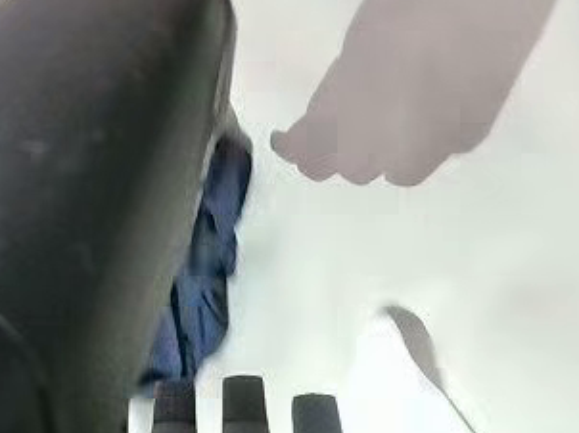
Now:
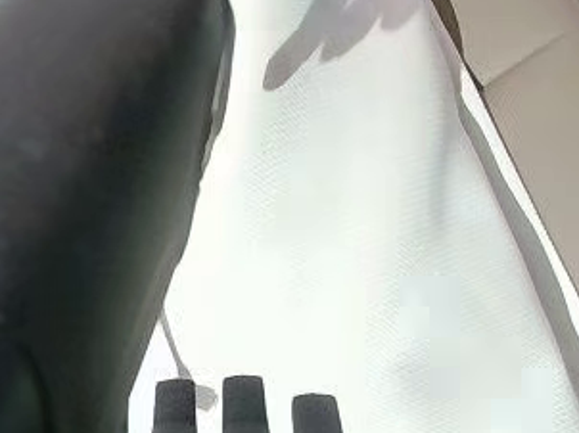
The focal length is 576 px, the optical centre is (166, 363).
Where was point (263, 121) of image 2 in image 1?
out of view
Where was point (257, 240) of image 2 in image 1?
out of view
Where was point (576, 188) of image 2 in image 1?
out of view
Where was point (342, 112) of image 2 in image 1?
out of view
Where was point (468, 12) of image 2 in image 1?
out of view
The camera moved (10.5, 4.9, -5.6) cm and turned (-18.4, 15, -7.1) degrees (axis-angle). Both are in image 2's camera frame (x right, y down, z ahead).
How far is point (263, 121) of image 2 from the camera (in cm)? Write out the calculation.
Match in image 1: out of view, so can't triangulate
Depth by eye ≈ 33.5 cm
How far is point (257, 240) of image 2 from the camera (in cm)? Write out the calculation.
Match in image 1: out of view, so can't triangulate
Depth by eye ≈ 33.6 cm
